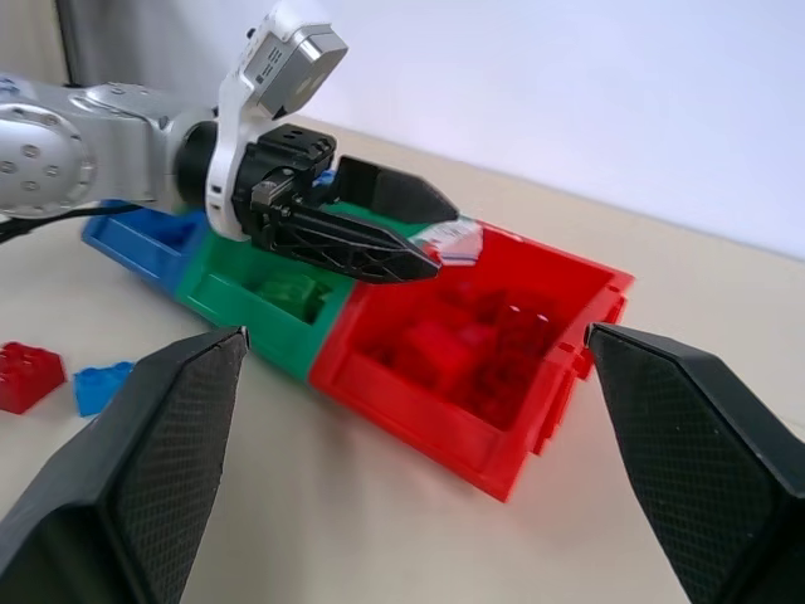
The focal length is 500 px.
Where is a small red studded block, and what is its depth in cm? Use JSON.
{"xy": [32, 371], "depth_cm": 27.2}
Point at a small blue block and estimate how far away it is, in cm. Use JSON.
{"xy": [96, 386], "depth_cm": 26.5}
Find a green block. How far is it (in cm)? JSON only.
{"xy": [289, 302], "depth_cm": 32.1}
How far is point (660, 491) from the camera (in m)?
0.075
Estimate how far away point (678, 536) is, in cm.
7.1
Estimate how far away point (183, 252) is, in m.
0.340
